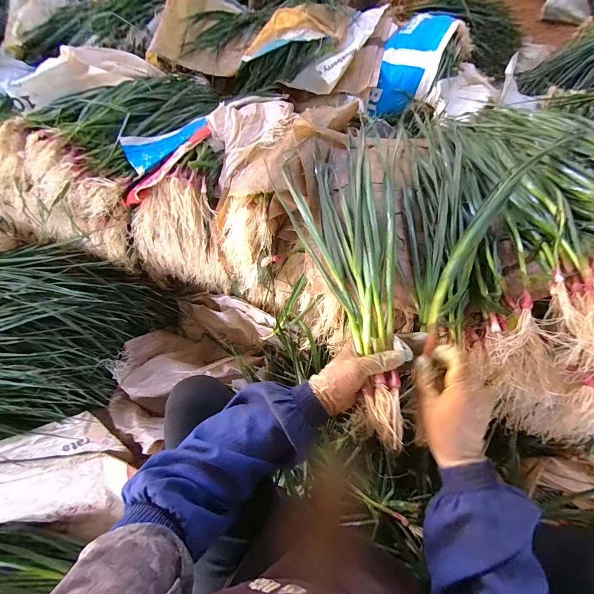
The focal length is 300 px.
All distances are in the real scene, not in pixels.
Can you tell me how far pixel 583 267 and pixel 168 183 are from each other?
77.7 cm

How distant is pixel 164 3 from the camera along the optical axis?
1.19m

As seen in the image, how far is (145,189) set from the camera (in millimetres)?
696

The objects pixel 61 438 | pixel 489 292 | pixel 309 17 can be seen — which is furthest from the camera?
pixel 309 17

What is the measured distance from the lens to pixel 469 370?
1.529 feet

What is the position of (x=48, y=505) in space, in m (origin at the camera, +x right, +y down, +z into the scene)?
(-0.587, 0.491, 0.699)

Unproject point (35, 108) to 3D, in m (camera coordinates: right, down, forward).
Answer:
(-0.748, -0.540, 0.848)

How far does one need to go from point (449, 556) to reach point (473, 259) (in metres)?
0.39

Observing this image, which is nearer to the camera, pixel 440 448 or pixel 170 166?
pixel 440 448

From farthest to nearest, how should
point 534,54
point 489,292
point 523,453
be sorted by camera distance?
point 534,54 > point 523,453 > point 489,292

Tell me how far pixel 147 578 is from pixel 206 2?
1.87m

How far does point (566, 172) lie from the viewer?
1.659 ft

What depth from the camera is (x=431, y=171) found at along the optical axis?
2.059 ft

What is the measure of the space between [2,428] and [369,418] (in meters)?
0.81

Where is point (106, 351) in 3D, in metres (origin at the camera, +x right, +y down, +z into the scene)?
(-0.464, 0.133, 0.721)

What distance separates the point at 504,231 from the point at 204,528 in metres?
0.62

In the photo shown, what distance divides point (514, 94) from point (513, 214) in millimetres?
983

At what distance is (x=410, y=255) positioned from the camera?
0.53 m

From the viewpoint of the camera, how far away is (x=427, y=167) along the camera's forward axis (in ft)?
2.09

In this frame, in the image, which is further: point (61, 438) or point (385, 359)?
point (61, 438)

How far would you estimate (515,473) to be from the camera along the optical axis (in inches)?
21.26

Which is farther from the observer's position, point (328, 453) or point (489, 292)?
point (328, 453)

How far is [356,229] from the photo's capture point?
0.49 meters
